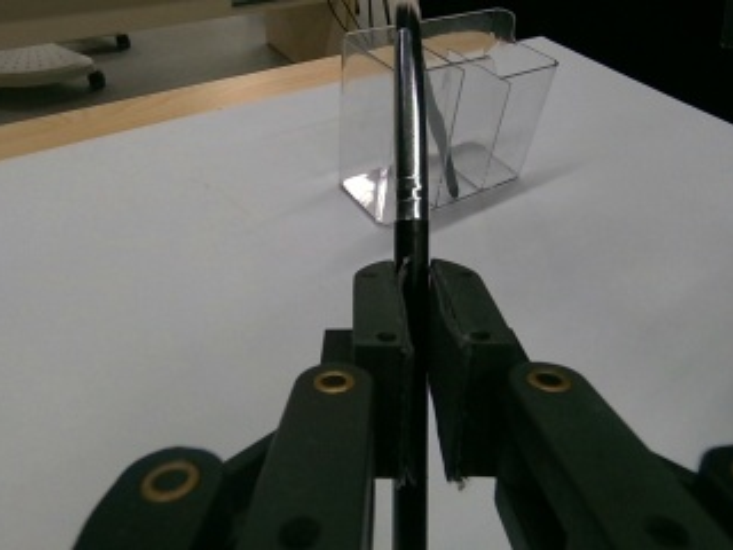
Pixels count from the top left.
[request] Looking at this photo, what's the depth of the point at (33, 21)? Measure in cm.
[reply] 116 cm
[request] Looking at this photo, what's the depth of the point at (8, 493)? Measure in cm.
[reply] 19 cm
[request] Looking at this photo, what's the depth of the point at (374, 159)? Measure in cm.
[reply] 30 cm
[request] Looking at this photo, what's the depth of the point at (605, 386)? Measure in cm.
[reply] 24 cm
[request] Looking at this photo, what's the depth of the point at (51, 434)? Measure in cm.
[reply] 21 cm
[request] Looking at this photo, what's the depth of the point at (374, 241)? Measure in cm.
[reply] 31 cm
